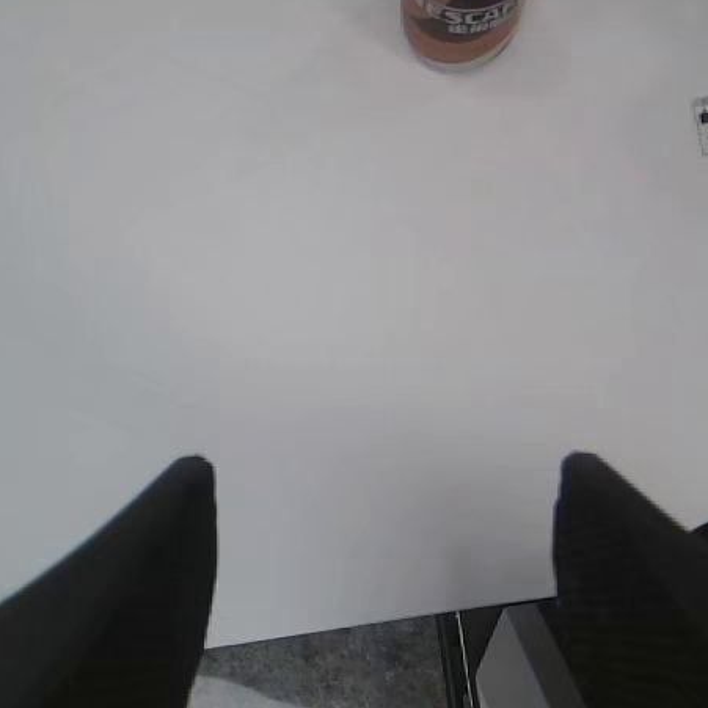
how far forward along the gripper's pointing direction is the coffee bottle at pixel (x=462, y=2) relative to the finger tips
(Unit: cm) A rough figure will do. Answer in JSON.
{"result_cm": 24}
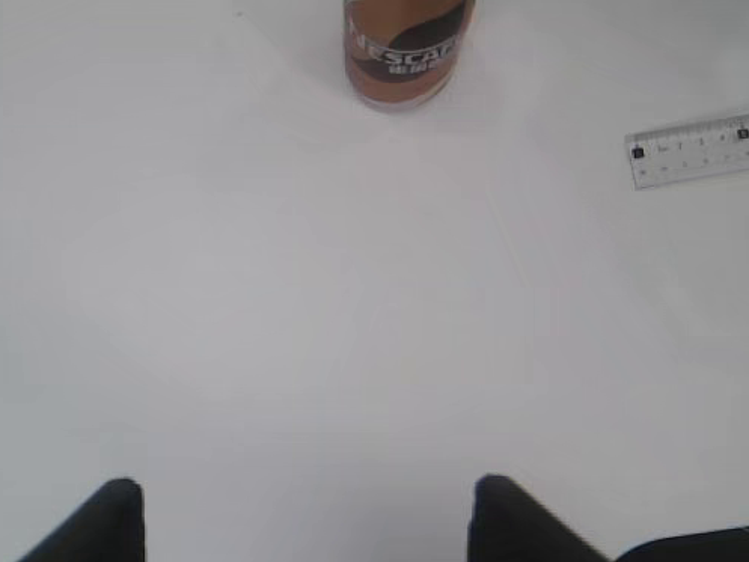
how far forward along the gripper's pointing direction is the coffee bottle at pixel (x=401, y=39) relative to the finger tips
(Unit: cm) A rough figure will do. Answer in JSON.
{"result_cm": 24}
